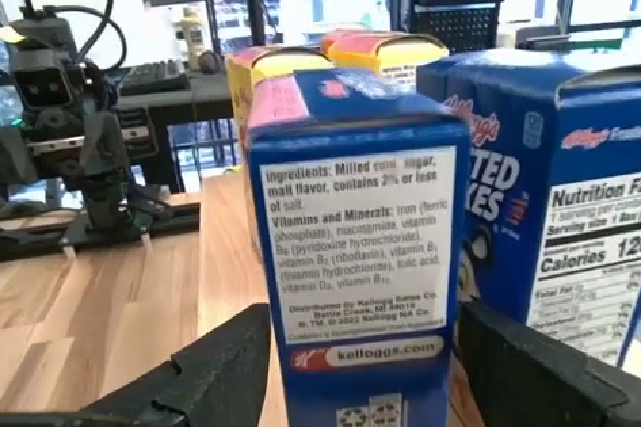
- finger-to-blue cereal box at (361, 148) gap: 4.8 centimetres
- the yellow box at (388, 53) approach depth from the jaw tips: 13.3 centimetres
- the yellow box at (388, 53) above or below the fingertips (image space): above
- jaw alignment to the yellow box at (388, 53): right: 1.7 centimetres / up: 6.8 centimetres
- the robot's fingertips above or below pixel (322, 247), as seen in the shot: below
